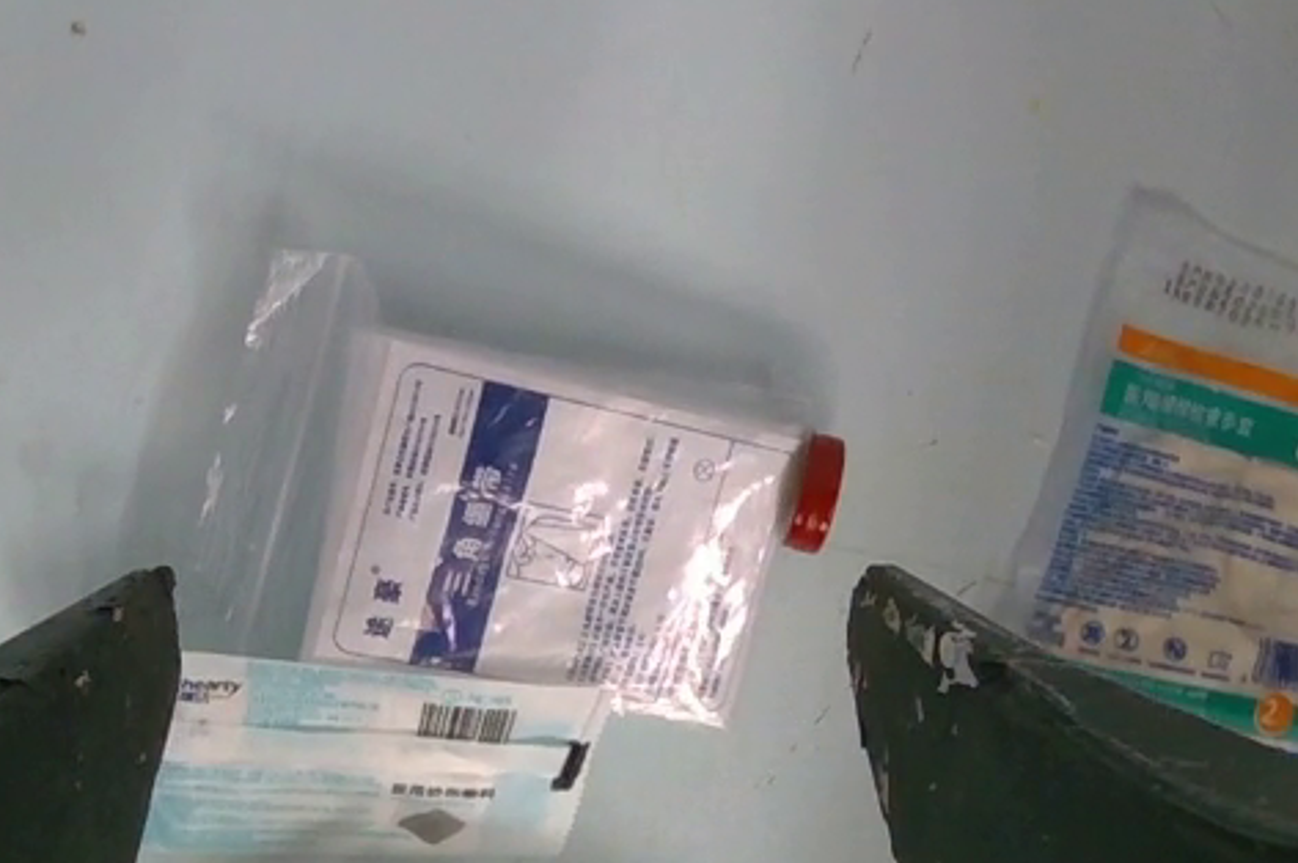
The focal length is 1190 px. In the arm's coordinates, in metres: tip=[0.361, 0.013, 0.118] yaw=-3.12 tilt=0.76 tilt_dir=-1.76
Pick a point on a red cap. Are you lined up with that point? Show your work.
Red cap: at (823, 449)
Going straight down, the gripper lands at: (433, 498)
Offset right in the image ≈ 0.084 m
Offset up in the image ≈ 0.005 m
Image right, in the arm's axes = (cos(yaw), sin(yaw)) = (cos(-3.12), sin(-3.12)) = (-1.000, -0.022)
Image up, in the arm's axes = (-sin(yaw), cos(yaw)) = (0.022, -1.000)
Move = offset right × image right + offset up × image up = 0.084 × (-1.000, -0.022) + 0.005 × (0.022, -1.000) = (-0.084, -0.007) m
Goal = tip + move = (0.361, 0.013) + (-0.084, -0.007) = (0.277, 0.006) m
Length of the move = √((-0.084)² + (-0.007)²) = 0.084 m
Lined up (within 0.02 m)? 0.084 ≥ 0.02, so no
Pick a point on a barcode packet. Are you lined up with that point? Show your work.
Barcode packet: at (1203, 518)
Going straight down, the gripper lands at: (433, 498)
Offset right in the image ≈ 0.195 m
Offset up in the image ≈ -0.018 m
Image right, in the arm's axes = (cos(yaw), sin(yaw)) = (cos(-3.12), sin(-3.12)) = (-1.000, -0.022)
Image up, in the arm's axes = (-sin(yaw), cos(yaw)) = (0.022, -1.000)
Move = offset right × image right + offset up × image up = 0.195 × (-1.000, -0.022) + (-0.018) × (0.022, -1.000) = (-0.195, 0.014) m
Goal = tip + move = (0.361, 0.013) + (-0.195, 0.014) = (0.166, 0.027) m
Length of the move = √((-0.195)² + 0.014²) = 0.196 m
Lined up (within 0.02 m)? 0.196 ≥ 0.02, so no
